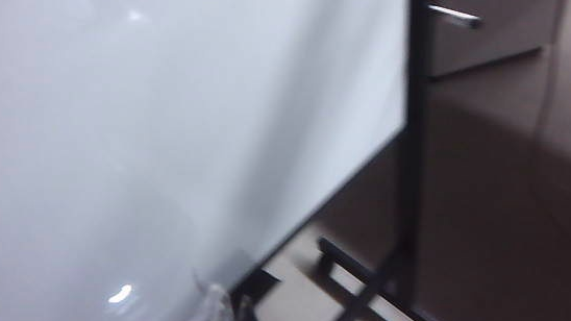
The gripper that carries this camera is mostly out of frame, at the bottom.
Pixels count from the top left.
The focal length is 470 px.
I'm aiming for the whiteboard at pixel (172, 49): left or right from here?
left
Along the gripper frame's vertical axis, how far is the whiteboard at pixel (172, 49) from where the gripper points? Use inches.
down 1.8
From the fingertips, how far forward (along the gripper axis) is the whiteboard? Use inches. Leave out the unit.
11.2
